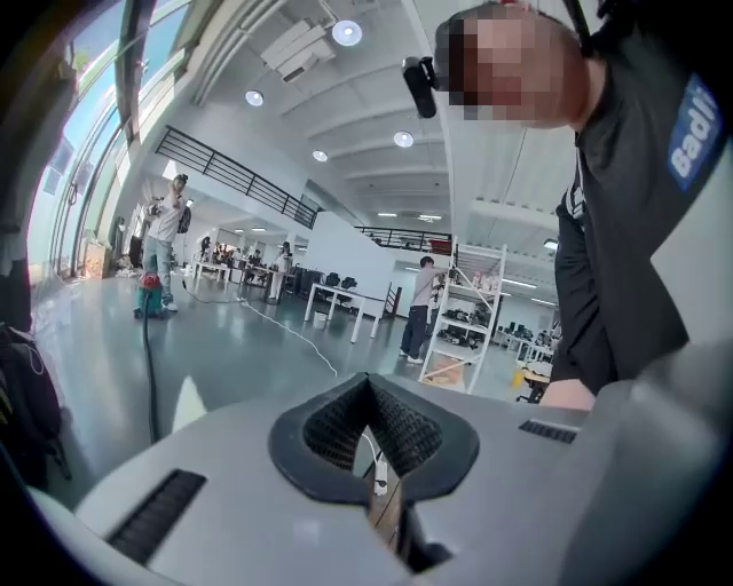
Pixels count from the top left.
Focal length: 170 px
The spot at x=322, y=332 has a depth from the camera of 274 cm.
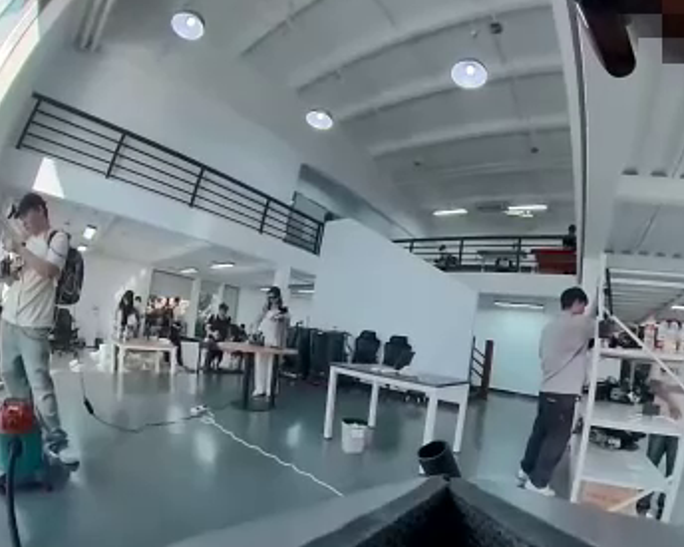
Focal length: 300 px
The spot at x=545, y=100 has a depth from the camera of 487 cm.
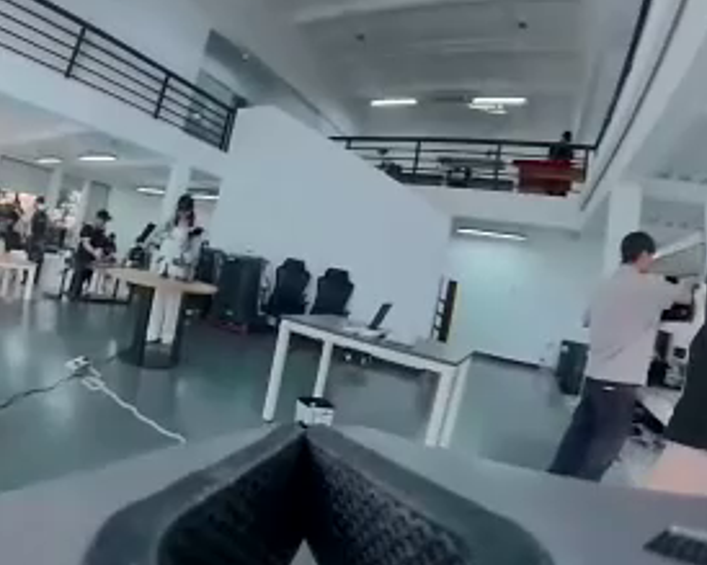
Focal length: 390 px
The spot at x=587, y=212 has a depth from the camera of 496 cm.
